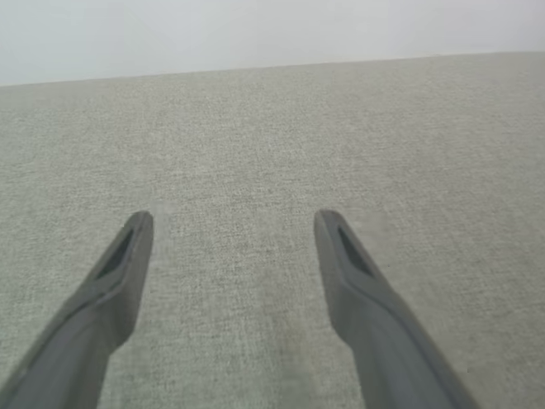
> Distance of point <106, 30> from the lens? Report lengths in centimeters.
I'd estimate 49.4 cm.
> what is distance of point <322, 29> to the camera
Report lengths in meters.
Looks like 0.554 m.
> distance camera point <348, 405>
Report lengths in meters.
The camera is 0.137 m from point <348, 405>.
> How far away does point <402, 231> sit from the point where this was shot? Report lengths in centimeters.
Close to 19.8 cm.
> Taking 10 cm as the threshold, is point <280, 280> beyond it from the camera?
Yes
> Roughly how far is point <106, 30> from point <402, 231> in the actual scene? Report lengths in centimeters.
About 46.7 cm apart.
